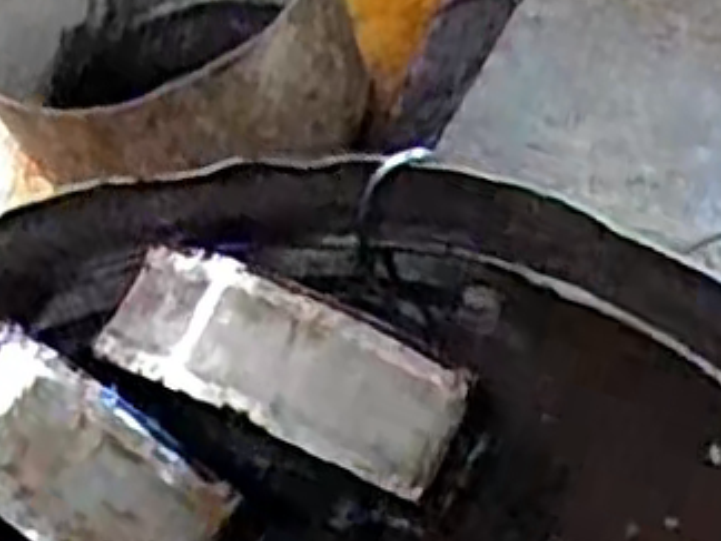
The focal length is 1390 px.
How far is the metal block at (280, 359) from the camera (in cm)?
56.9
